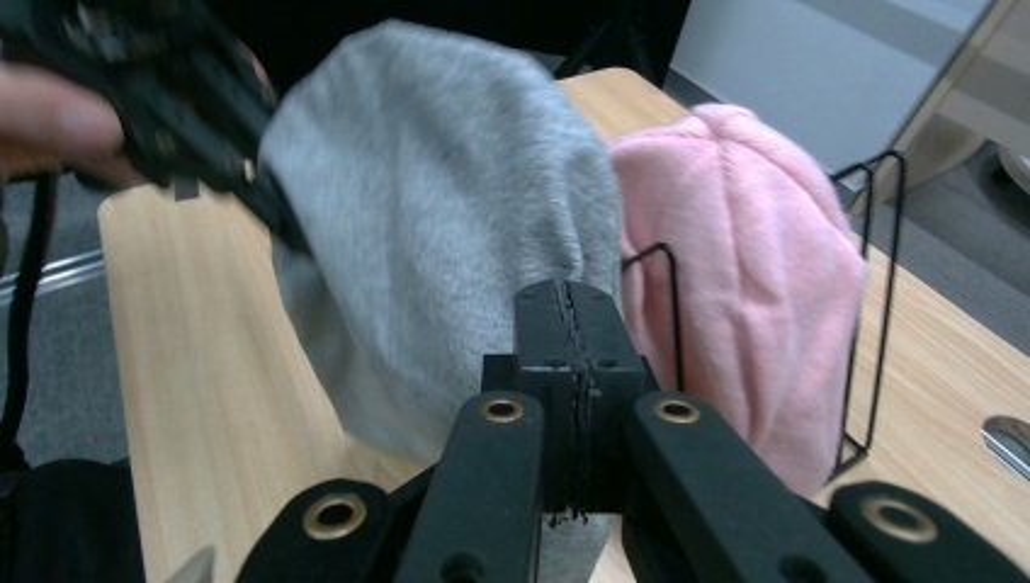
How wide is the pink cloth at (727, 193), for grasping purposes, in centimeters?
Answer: About 7.4 cm
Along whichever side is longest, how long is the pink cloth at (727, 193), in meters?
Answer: About 0.153 m
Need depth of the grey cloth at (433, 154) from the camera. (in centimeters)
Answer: About 14.4 cm
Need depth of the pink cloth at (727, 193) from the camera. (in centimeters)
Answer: About 20.3 cm
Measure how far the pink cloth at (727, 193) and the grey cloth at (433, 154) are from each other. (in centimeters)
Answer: About 12.0 cm
